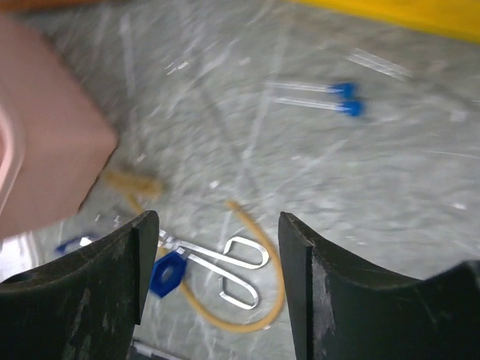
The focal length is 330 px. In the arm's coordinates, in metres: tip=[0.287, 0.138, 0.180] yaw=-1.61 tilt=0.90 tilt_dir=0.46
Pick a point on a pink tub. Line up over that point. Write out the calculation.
Pink tub: at (10, 137)
Where the gripper would land: (323, 180)
Error right in the image ≈ -0.241 m
Error up in the image ≈ 0.038 m
Image right, in the arm's axes = (cos(yaw), sin(yaw)) = (cos(-1.61), sin(-1.61)) = (-0.039, -0.999)
Image up, in the arm's axes = (-sin(yaw), cos(yaw)) = (0.999, -0.039)
Move = error right × image right + error up × image up = -0.241 × (-0.039, -0.999) + 0.038 × (0.999, -0.039) = (0.047, 0.239) m
Goal = tip + move = (0.287, 0.138) + (0.047, 0.239) = (0.334, 0.377) m
Distance to move = √(0.047² + 0.239²) = 0.244 m
Lined up before moving (within 0.02 m)? 0.244 ≥ 0.02, so no
